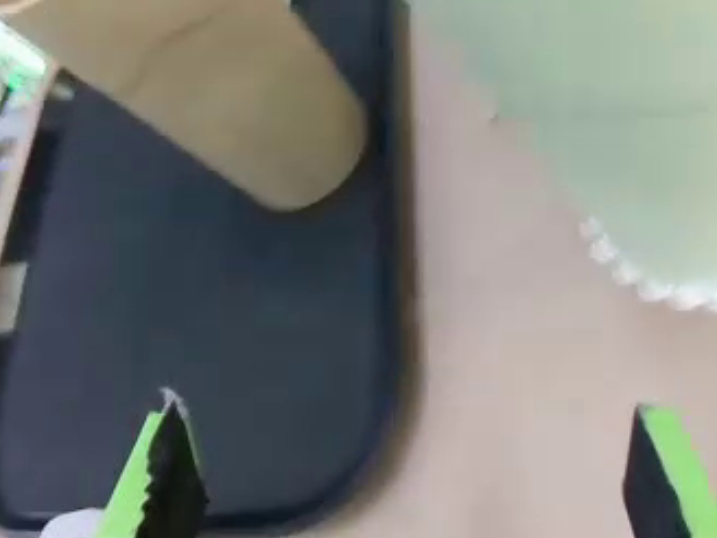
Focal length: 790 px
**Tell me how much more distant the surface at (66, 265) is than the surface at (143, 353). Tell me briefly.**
6.1 cm.

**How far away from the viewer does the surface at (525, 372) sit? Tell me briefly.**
26.7 cm from the camera.

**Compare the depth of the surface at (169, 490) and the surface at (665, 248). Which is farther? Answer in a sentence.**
The surface at (665, 248) sits farther back.

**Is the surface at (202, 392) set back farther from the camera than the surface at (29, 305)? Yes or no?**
No

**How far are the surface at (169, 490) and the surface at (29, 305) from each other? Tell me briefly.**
approx 34.1 cm

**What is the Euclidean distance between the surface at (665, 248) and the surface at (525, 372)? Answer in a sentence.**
My estimate is 6.9 cm.

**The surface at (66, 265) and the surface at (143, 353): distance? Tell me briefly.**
Best guess: 9.5 cm.

